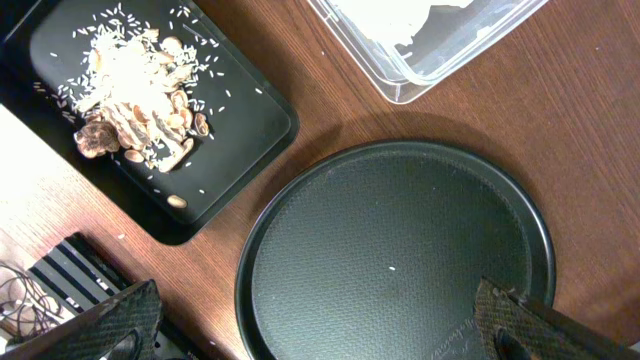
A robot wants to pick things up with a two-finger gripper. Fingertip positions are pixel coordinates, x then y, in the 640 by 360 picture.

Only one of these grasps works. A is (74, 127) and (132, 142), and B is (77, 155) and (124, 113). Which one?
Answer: A

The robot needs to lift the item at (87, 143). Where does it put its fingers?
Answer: [[95, 108], [109, 164]]

